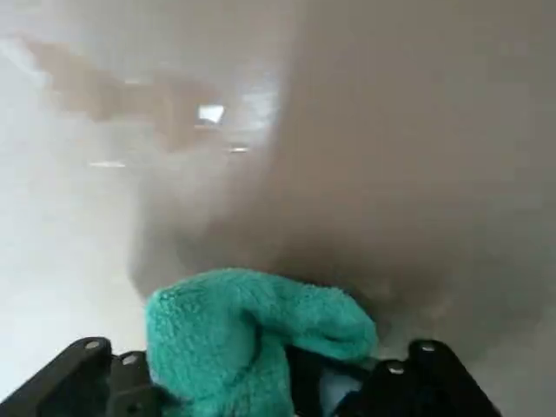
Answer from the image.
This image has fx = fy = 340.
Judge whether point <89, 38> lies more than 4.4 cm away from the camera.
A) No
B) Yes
B
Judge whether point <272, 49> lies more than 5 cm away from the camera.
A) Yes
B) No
A
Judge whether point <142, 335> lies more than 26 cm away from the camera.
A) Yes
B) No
B
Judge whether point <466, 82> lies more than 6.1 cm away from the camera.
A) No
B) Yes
B
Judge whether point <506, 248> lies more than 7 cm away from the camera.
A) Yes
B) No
A
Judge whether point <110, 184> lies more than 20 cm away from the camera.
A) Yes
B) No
B
